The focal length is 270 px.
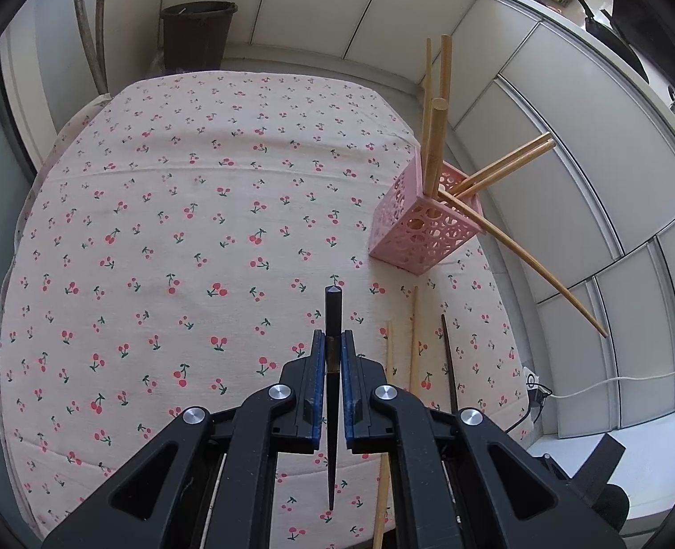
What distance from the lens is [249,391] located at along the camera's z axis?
19.2cm

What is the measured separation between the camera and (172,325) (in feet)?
0.625

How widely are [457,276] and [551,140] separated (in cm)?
20.2

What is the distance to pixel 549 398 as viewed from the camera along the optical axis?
558 millimetres

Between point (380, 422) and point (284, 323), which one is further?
point (284, 323)

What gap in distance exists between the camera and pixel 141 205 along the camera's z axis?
218 mm

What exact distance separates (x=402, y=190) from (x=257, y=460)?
24.6cm

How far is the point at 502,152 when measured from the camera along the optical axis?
2.369ft

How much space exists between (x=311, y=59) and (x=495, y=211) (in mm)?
955

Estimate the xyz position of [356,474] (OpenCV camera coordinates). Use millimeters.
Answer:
(17, 170, 188)

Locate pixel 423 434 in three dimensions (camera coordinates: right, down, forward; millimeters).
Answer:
(22, 41, 60)

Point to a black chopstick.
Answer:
(333, 382)

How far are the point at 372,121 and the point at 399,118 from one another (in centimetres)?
8.3

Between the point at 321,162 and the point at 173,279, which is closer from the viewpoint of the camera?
the point at 173,279

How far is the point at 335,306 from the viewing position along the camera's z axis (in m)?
0.126

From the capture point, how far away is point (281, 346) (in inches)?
8.53

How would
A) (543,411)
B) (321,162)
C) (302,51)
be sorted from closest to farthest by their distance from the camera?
1. (321,162)
2. (543,411)
3. (302,51)

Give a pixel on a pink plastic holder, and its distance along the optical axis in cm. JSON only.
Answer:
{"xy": [424, 221], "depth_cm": 22.3}

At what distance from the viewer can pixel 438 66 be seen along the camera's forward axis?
90.5cm

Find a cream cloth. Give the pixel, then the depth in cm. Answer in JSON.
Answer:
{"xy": [192, 213], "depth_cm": 23.6}
